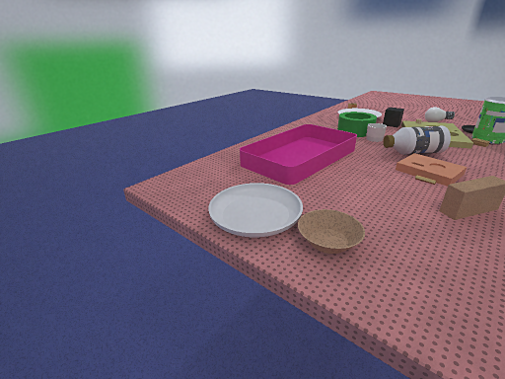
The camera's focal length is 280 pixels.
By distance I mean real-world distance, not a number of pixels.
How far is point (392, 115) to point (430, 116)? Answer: 0.136m
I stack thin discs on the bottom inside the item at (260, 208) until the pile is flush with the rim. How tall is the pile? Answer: 0.017m
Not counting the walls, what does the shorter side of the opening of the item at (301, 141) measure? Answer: 0.155m
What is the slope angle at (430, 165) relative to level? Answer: 5 deg
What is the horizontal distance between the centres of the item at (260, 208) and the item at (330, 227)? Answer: 0.129m
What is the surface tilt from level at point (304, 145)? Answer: 0 deg
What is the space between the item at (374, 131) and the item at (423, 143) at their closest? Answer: 0.057m
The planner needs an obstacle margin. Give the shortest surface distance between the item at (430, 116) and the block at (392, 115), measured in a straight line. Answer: 0.087m
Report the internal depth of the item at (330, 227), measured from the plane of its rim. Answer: 0.023m
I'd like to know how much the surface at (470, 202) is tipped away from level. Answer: 90 deg
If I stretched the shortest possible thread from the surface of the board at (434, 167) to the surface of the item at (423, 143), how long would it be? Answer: 0.014m
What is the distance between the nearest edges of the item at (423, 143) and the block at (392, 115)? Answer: 0.179m
